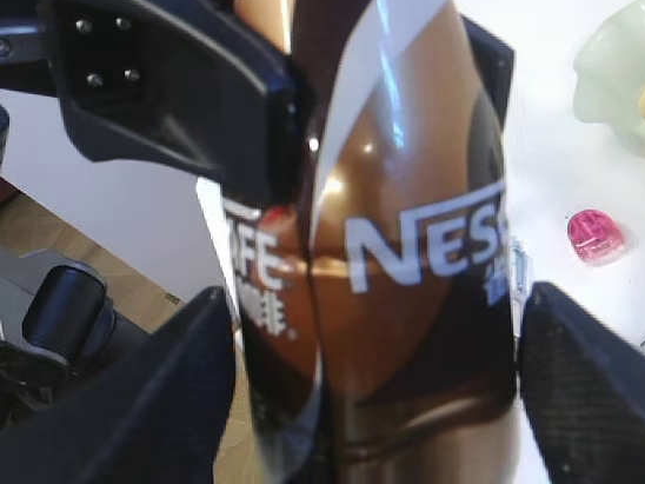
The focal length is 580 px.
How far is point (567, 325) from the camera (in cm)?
9.6
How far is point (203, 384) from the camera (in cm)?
10.0
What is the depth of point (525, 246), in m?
0.511
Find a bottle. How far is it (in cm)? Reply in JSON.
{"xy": [372, 283], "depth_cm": 9.4}
